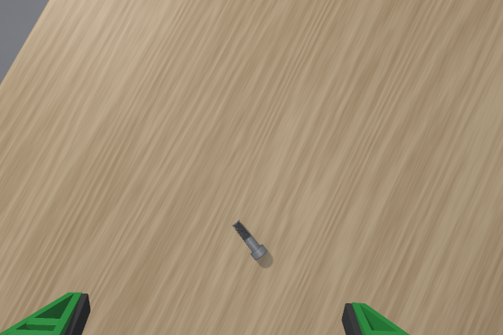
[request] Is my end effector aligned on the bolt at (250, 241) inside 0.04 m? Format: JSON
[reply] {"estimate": false}
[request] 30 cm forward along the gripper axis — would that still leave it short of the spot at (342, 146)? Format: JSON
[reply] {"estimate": false}
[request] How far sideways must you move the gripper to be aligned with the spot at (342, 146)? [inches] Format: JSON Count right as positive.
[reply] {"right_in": 2.9}
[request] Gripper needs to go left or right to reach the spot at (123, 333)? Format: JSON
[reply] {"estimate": "left"}
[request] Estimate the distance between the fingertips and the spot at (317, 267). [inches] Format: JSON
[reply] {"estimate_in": 5.8}
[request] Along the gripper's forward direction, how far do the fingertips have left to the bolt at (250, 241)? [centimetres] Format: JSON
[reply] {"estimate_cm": 10.8}
